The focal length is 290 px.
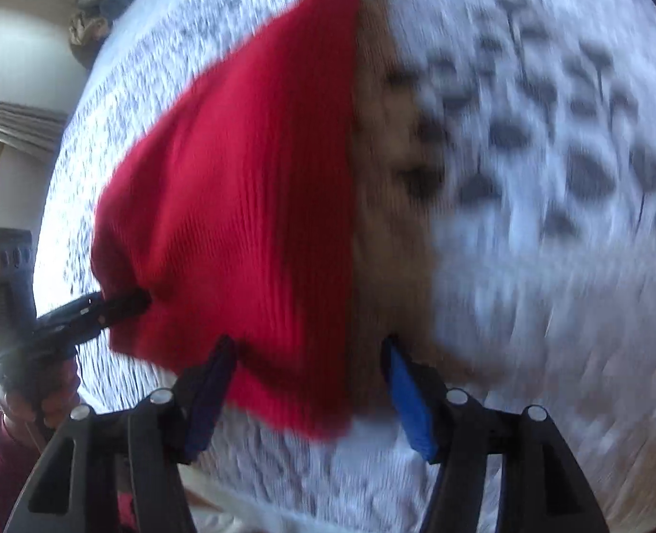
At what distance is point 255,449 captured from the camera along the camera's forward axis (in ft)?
0.542

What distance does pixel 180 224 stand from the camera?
158 millimetres

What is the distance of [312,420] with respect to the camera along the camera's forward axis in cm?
12.8

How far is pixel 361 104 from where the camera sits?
0.145 meters

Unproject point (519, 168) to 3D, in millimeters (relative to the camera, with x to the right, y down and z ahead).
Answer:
(88, -45, 108)

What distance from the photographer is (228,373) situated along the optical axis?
4.44 inches

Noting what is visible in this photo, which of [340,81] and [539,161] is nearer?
[539,161]

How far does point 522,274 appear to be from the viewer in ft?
0.347

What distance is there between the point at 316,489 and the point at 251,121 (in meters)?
0.212

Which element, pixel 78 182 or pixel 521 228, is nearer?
pixel 521 228

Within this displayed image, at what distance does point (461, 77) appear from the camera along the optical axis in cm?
12.0

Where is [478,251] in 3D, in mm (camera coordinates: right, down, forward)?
(66, -6, 116)

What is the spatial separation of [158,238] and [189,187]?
0.044m

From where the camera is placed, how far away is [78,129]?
569 millimetres

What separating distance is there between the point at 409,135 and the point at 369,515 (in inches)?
8.30

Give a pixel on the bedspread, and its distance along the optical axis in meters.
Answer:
[545,194], 0.101 meters

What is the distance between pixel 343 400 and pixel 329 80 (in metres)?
0.168

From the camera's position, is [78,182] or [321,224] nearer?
[321,224]

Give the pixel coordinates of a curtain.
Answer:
(8, 120)
